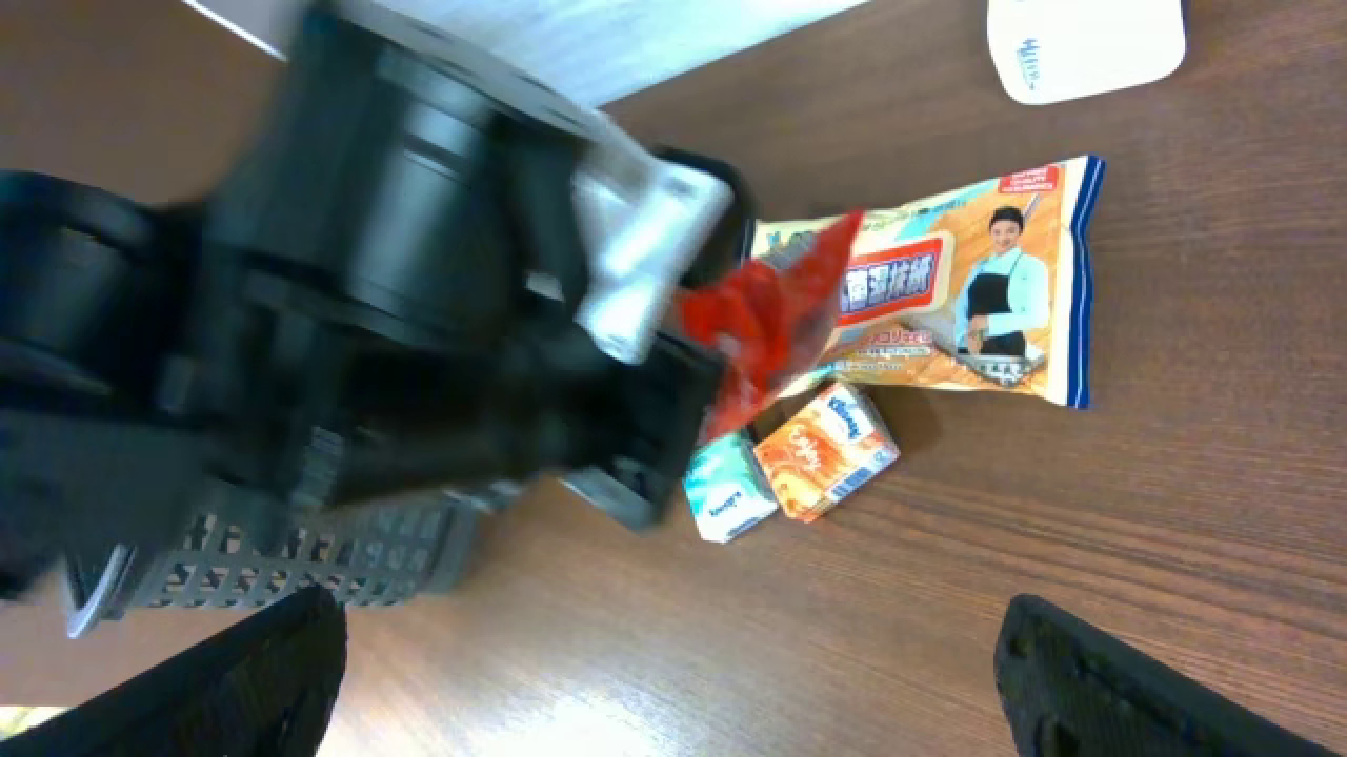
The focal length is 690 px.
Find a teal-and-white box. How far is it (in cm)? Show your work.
Pixel: (725, 501)
Endpoints: (688, 505), (764, 473)
Apparent span = sqrt((764 - 688)**2 + (505 - 473)**2) = 82 px
Real span ~ 5.7 cm
Distance from the camera = focal length * real span / apparent span = 690 * 5.7 / 82 = 48.0 cm
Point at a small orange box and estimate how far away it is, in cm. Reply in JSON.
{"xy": [828, 455], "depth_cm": 40.3}
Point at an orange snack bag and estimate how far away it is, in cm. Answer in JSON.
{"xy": [950, 295], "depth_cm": 37.4}
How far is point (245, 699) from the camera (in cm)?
7.4
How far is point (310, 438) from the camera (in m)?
0.152
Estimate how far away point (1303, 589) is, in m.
0.267
